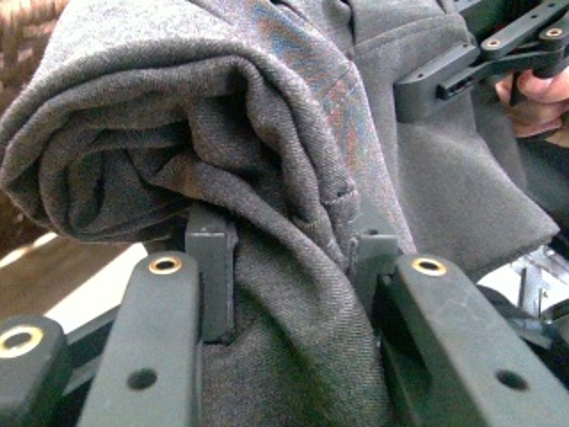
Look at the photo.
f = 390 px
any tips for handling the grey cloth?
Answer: grip the folds gently, don't yank
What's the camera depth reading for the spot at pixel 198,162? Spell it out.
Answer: Four inches
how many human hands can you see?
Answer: there's just one, partly in view at the right edge.
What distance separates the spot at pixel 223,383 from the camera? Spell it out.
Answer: Three inches
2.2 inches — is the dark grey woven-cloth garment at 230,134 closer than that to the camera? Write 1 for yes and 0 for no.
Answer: 0
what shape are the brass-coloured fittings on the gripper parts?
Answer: they're round, like little rings.
